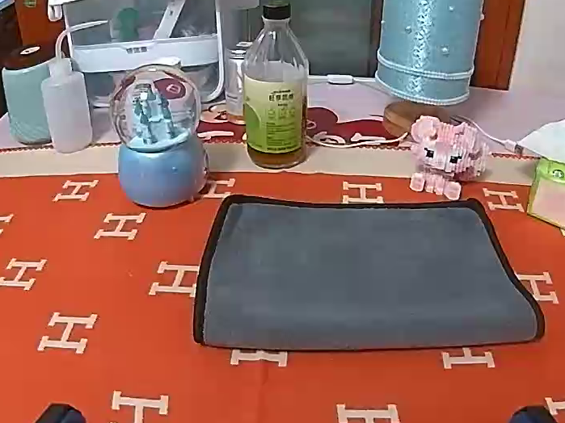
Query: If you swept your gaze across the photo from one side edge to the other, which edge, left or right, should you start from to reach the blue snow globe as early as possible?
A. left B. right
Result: A
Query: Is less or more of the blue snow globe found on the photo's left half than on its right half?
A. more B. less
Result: A
